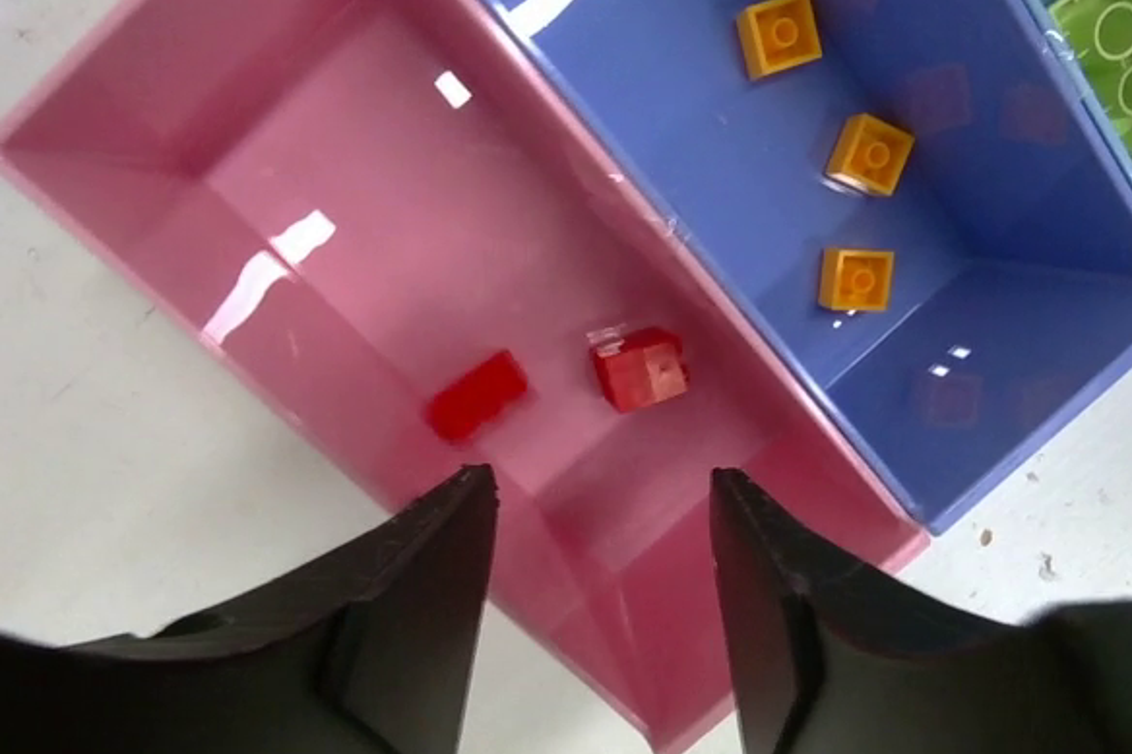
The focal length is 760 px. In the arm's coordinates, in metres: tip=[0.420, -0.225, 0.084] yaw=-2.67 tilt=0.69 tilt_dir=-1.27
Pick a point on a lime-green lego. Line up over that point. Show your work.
Lime-green lego: at (1127, 28)
Spot straight below the gripper: (573, 411)
Gap right in the image ~ 0.139 m
Gap up in the image ~ 0.098 m
Image right, in the arm's axes = (cos(yaw), sin(yaw)) = (cos(-2.67), sin(-2.67)) = (-0.891, -0.454)
Image up, in the arm's axes = (-sin(yaw), cos(yaw)) = (0.454, -0.891)
Move = gap right * image right + gap up * image up = 0.139 * (-0.891, -0.454) + 0.098 * (0.454, -0.891) = (-0.079, -0.150) m
New position = tip + move = (0.420, -0.225) + (-0.079, -0.150) = (0.341, -0.375) m
Length of the move = sqrt((-0.079)**2 + (-0.150)**2) = 0.170 m
Lined up to begin with (within 0.02 m)? 0.170 >= 0.02, so no
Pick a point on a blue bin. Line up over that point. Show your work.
Blue bin: at (1039, 276)
Spot straight below the gripper: (573, 411)
Gap right in the image ~ 0.118 m
Gap up in the image ~ 0.038 m
Image right, in the arm's axes = (cos(yaw), sin(yaw)) = (cos(-2.67), sin(-2.67)) = (-0.891, -0.454)
Image up, in the arm's axes = (-sin(yaw), cos(yaw)) = (0.454, -0.891)
Move = gap right * image right + gap up * image up = 0.118 * (-0.891, -0.454) + 0.038 * (0.454, -0.891) = (-0.088, -0.087) m
New position = tip + move = (0.420, -0.225) + (-0.088, -0.087) = (0.332, -0.312) m
Length of the move = sqrt((-0.088)**2 + (-0.087)**2) = 0.124 m
Lined up to begin with (within 0.02 m)? 0.124 >= 0.02, so no
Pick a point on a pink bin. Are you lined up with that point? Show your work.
Pink bin: at (303, 138)
Spot straight below the gripper: (573, 411)
Gap right in the image ~ -0.065 m
Gap up in the image ~ 0.073 m
Image right, in the arm's axes = (cos(yaw), sin(yaw)) = (cos(-2.67), sin(-2.67)) = (-0.891, -0.454)
Image up, in the arm's axes = (-sin(yaw), cos(yaw)) = (0.454, -0.891)
Move = gap right * image right + gap up * image up = -0.065 * (-0.891, -0.454) + 0.073 * (0.454, -0.891) = (0.091, -0.036) m
New position = tip + move = (0.420, -0.225) + (0.091, -0.036) = (0.511, -0.261) m
Length of the move = sqrt(0.091**2 + (-0.036)**2) = 0.098 m
Lined up (within 0.02 m)? 0.098 >= 0.02, so no
